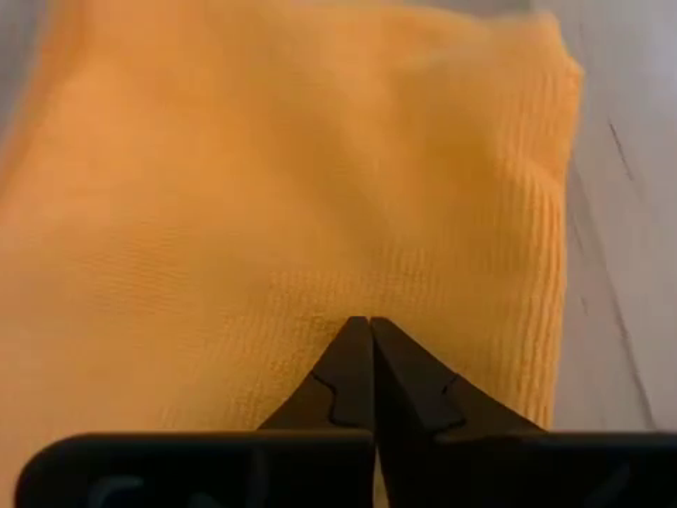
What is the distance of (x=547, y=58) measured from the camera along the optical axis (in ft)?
0.406

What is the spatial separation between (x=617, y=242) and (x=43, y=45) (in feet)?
0.596

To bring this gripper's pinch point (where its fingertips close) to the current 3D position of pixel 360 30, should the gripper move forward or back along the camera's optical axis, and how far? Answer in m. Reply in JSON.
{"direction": "forward", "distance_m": 0.024}

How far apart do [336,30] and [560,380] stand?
113 millimetres

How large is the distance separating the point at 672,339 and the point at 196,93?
0.145 metres

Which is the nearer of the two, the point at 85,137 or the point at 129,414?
the point at 129,414

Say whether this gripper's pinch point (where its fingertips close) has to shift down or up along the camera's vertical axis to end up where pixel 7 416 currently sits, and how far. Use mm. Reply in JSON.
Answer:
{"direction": "down", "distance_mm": 20}

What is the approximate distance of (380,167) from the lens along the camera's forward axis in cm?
12.2

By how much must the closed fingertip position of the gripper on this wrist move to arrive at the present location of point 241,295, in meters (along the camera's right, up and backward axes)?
(-0.034, 0.009, -0.006)

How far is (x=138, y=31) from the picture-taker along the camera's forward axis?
0.139 m

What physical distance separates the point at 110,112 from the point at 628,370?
0.512ft

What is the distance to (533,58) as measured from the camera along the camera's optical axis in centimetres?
12.4

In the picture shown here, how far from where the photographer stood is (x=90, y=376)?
11.0cm

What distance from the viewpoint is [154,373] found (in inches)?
4.33

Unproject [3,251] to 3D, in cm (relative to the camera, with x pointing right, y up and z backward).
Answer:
(-8.8, 0.1, -11.8)

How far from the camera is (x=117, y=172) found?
0.125m

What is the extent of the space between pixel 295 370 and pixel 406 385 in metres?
0.043

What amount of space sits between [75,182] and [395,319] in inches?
3.68

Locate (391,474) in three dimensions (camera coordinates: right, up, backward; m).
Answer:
(0.010, -0.040, -0.083)

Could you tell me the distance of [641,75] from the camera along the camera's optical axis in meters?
0.144

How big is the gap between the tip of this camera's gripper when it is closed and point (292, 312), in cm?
2.2

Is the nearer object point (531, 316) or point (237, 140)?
point (531, 316)

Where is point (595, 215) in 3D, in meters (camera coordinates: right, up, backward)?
(0.072, 0.011, -0.128)

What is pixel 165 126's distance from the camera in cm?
13.0
